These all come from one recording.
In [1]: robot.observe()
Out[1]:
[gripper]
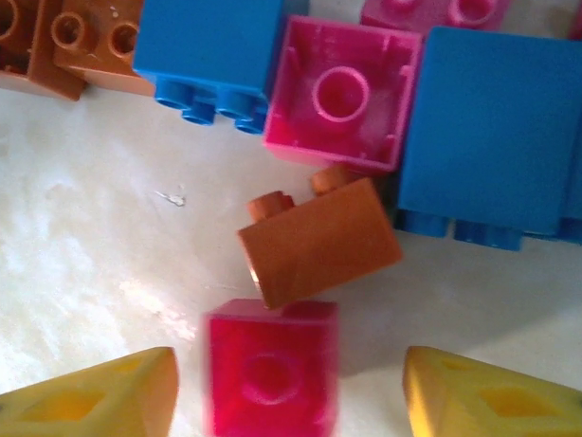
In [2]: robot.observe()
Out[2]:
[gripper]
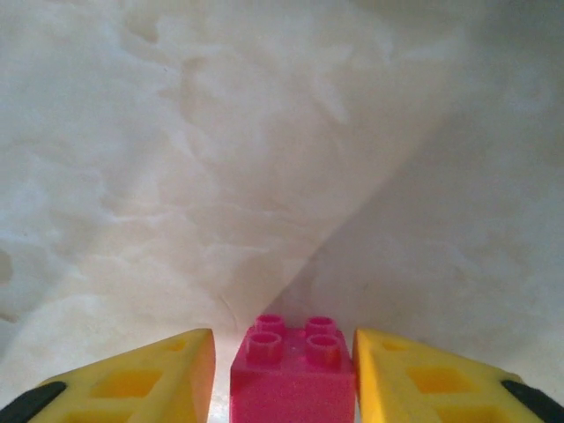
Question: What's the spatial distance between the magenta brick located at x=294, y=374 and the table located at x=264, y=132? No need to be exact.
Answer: Roughly 7 centimetres.

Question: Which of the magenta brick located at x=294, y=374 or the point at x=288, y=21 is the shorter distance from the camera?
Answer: The magenta brick located at x=294, y=374.

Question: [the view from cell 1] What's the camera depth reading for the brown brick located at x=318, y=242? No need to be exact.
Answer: Roughly 8 centimetres.

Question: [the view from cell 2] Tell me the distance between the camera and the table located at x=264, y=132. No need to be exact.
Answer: Roughly 12 centimetres.

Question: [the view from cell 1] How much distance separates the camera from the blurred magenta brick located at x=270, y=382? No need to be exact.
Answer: Roughly 9 centimetres.

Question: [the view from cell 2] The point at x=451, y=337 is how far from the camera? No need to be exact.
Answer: Roughly 11 centimetres.

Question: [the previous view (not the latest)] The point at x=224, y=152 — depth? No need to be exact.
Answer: Roughly 11 centimetres.

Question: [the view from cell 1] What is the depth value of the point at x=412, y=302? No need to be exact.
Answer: Roughly 11 centimetres.

